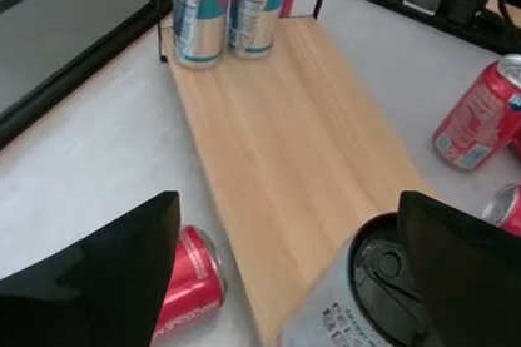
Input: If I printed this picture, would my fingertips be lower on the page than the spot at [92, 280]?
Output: no
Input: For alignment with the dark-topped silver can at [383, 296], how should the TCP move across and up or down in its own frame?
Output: right 3.8 cm, down 4.6 cm
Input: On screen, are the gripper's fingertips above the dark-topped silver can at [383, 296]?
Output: yes
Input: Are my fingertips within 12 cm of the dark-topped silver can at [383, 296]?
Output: yes
